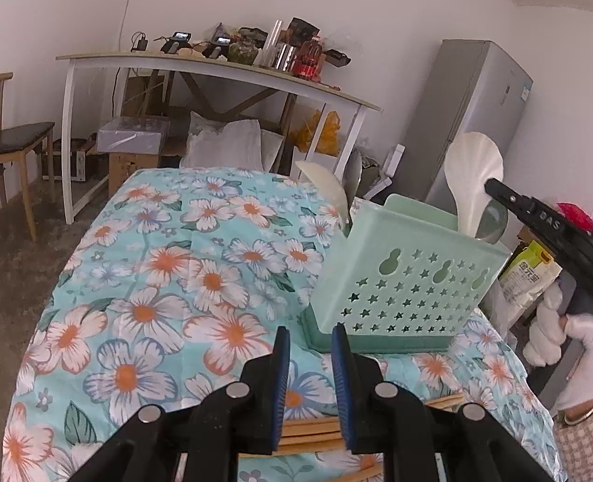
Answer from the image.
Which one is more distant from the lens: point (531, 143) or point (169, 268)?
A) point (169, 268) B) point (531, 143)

B

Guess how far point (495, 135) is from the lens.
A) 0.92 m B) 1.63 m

B

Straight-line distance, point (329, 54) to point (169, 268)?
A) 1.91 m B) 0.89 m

A

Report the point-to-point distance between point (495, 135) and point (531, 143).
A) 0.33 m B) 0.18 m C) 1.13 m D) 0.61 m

A

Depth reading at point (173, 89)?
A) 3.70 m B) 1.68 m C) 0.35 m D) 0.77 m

B

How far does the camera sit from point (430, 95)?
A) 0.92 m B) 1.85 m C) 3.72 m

B

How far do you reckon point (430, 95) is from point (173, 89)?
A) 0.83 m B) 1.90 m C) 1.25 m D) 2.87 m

B

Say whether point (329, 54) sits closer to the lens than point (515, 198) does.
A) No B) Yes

A

